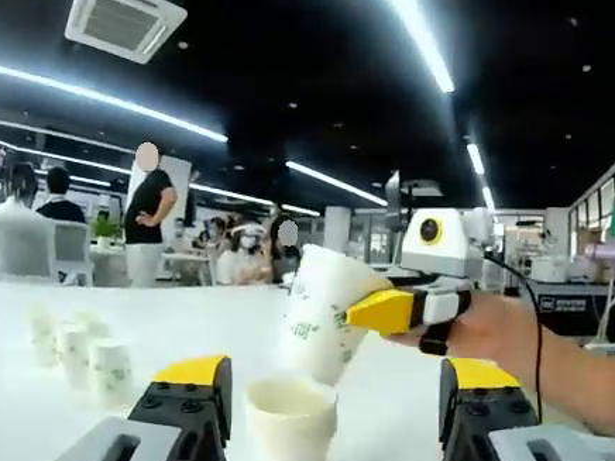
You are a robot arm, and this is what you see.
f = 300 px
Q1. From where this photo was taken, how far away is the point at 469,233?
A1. 25.7 cm

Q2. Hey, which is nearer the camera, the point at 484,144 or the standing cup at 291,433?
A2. The standing cup at 291,433

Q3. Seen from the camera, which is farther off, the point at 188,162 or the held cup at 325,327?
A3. The point at 188,162

